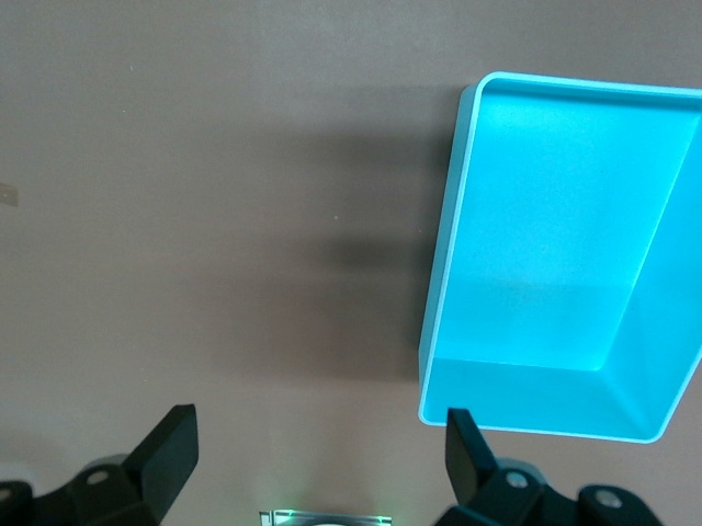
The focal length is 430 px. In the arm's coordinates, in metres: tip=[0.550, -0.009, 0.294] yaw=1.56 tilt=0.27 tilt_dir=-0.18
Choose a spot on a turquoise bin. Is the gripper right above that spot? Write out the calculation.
Turquoise bin: at (562, 329)
Spot straight below the gripper: (352, 215)
Offset right in the image ≈ 0.236 m
Offset up in the image ≈ -0.132 m
Image right, in the arm's axes = (cos(yaw), sin(yaw)) = (cos(1.56), sin(1.56)) = (0.011, 1.000)
Image up, in the arm's axes = (-sin(yaw), cos(yaw)) = (-1.000, 0.011)
Move = offset right · image right + offset up · image up = 0.236 · (0.011, 1.000) + (-0.132) · (-1.000, 0.011) = (0.135, 0.235) m
Target = tip + move = (0.550, -0.009) + (0.135, 0.235) = (0.685, 0.226) m
Distance to move = √(0.135² + 0.235²) = 0.271 m
Lined up (within 0.02 m)? 0.271 ≥ 0.02, so no
